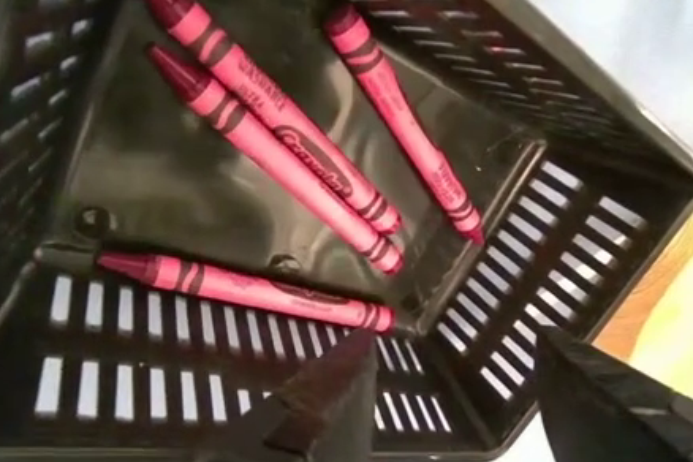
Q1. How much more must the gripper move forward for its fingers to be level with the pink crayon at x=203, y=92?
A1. 2.7 centimetres

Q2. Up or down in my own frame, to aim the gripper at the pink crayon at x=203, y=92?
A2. Up

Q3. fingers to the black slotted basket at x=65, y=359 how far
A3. 8.5 centimetres

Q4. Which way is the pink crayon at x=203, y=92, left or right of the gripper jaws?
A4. Left

